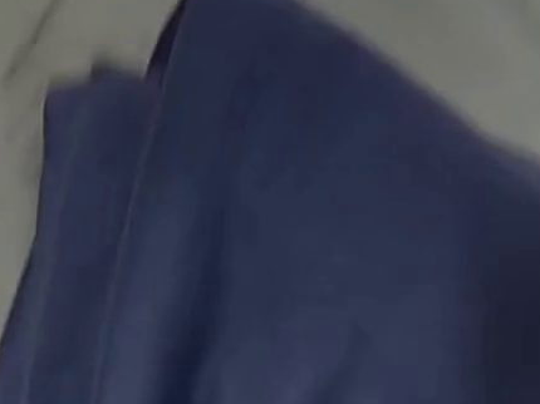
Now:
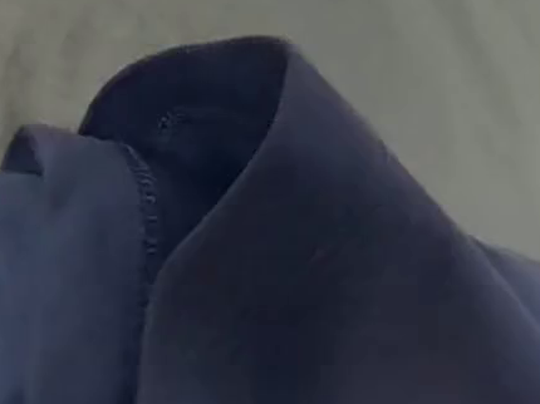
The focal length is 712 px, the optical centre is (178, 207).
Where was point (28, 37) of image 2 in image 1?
[112, 42]
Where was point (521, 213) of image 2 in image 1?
out of view
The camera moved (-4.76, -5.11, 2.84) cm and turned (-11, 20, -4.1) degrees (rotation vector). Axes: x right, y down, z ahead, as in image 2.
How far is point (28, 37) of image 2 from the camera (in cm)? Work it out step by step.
Same point in image 1: (112, 42)
Lens distortion: too large to triangulate
Depth ≈ 13.7 cm
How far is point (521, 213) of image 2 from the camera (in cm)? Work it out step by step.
Same point in image 1: out of view, so can't triangulate
Depth ≈ 21.2 cm
